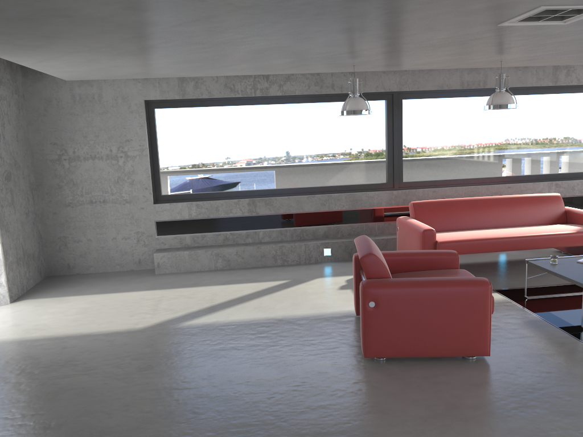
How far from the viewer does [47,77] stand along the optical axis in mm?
6957

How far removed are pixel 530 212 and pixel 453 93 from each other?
2123 mm

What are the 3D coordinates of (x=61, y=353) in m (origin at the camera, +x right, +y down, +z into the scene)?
(-2.10, 1.23, 4.61)

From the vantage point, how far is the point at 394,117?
302 inches

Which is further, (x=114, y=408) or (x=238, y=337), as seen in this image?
(x=238, y=337)

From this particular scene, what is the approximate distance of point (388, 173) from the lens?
7.81 m

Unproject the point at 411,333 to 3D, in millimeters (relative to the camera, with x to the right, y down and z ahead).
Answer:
(967, 930, 4074)

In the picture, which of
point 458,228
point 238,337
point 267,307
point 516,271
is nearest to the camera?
point 238,337

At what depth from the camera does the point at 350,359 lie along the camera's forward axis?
166 inches

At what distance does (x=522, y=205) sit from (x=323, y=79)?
3.37m

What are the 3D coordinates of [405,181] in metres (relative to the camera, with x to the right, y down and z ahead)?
(1.78, -0.58, 7.91)

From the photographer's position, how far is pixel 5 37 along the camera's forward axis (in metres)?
3.56

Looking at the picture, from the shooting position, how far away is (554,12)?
143 inches

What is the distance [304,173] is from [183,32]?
13.9 ft

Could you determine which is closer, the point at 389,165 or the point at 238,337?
the point at 238,337

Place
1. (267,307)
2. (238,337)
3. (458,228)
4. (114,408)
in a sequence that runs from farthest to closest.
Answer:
(458,228)
(267,307)
(238,337)
(114,408)

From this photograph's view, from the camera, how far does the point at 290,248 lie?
7.39 metres

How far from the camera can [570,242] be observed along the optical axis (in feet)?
20.9

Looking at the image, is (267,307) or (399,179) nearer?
(267,307)

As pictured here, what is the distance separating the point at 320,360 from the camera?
4.24 metres

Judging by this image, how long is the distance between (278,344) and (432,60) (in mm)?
3579

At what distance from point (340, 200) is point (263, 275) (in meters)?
1.71

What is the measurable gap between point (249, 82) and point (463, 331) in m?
4.74
